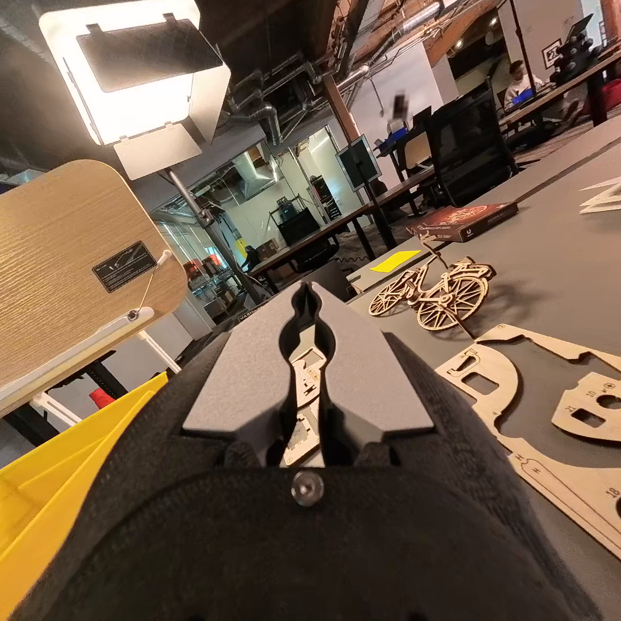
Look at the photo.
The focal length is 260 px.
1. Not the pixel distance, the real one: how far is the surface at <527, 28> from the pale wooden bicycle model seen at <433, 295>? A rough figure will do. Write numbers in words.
Seven thousand one hundred forty-seven millimetres.
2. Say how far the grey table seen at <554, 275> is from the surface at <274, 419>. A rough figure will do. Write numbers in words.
Two hundred ninety-one millimetres.
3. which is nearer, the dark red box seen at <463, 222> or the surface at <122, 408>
The surface at <122, 408>.
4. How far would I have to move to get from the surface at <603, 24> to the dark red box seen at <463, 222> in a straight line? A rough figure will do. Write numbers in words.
Seven thousand two hundred eighty-seven millimetres.
